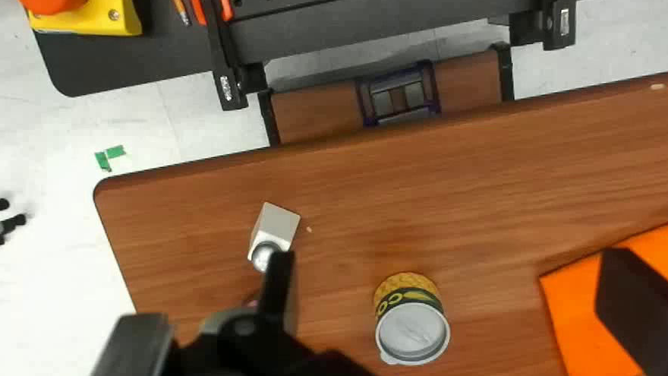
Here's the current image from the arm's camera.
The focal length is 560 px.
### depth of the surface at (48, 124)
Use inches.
About 48.8 inches from the camera.

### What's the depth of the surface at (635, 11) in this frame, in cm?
107.7 centimeters from the camera.

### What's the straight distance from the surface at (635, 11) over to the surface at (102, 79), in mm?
1010 millimeters

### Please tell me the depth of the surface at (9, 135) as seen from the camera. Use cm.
Roughly 125.4 centimeters.

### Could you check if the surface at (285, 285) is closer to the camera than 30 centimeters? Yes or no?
yes

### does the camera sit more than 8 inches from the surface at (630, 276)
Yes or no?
no

